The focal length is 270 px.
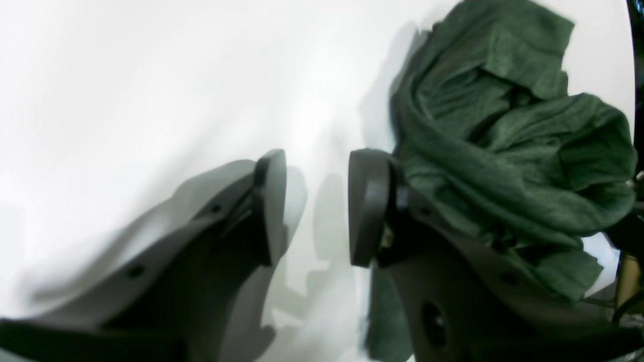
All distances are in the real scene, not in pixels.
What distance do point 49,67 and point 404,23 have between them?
166mm

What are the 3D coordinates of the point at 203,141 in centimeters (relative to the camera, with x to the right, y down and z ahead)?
(-5.0, -1.7, 11.0)

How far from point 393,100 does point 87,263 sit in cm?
16.3

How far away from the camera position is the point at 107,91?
9.2 centimetres

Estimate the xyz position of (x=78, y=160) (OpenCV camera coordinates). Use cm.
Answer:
(-8.3, -0.8, 9.0)

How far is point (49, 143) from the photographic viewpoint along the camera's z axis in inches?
3.36

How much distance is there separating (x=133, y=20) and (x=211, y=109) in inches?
1.49

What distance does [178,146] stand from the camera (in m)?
0.105

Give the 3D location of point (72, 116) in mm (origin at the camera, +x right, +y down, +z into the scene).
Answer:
(-83, -22, 88)

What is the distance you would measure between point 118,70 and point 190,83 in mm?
23

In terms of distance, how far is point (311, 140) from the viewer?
0.136 metres

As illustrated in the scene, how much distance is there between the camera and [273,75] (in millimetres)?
122

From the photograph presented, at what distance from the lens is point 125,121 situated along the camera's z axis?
0.096m

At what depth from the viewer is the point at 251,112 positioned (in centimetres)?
11.9

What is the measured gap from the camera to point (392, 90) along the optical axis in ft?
0.537

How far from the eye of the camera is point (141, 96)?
0.098m

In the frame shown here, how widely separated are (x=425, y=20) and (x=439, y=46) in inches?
0.78
